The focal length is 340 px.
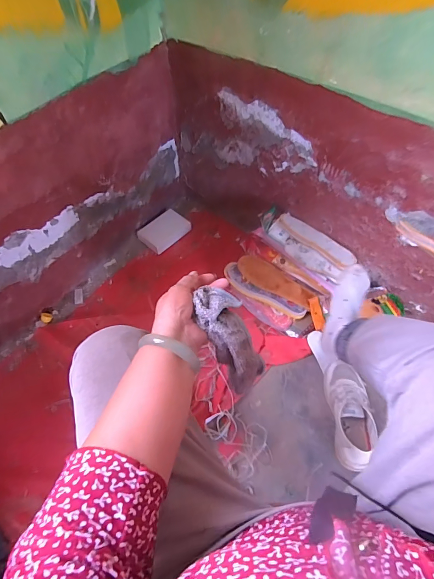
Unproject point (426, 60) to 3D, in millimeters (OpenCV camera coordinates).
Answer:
(343, -374, 563)

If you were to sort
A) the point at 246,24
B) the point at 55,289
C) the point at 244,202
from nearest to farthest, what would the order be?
the point at 246,24 → the point at 55,289 → the point at 244,202

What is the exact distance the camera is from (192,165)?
1130mm

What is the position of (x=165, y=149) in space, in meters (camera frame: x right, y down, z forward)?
(-0.159, -0.435, 1.065)

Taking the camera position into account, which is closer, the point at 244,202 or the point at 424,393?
the point at 424,393

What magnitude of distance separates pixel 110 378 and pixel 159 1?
34.33 inches

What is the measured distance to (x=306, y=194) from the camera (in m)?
0.92

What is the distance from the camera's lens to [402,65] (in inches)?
23.18

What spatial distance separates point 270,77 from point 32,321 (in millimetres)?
886

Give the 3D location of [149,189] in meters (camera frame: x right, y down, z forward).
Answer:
(-0.218, -0.325, 1.116)

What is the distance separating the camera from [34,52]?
25.49 inches

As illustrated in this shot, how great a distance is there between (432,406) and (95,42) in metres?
0.90

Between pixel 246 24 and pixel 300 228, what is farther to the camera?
pixel 300 228

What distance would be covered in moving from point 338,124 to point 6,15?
2.123 feet

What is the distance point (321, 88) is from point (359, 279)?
0.41 metres

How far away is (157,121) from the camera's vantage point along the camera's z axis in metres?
0.98

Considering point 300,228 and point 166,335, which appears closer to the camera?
point 166,335

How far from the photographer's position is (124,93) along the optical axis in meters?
0.86

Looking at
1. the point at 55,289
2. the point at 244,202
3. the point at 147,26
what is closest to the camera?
the point at 147,26

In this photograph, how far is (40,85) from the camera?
26.94 inches

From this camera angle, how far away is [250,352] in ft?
1.50

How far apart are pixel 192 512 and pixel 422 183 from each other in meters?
0.73

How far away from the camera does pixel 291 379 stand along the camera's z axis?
89.8 cm
